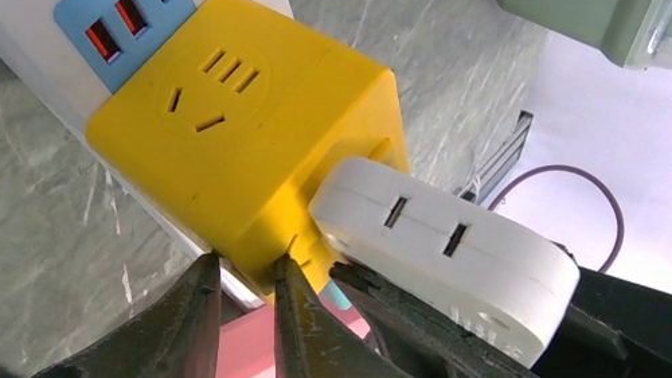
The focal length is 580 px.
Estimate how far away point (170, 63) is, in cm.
14.4
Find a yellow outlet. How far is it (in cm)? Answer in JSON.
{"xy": [253, 101], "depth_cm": 13.4}
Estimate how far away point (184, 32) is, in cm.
14.7
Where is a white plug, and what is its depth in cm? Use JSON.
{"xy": [491, 275], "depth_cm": 10.7}
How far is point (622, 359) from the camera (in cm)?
14.5
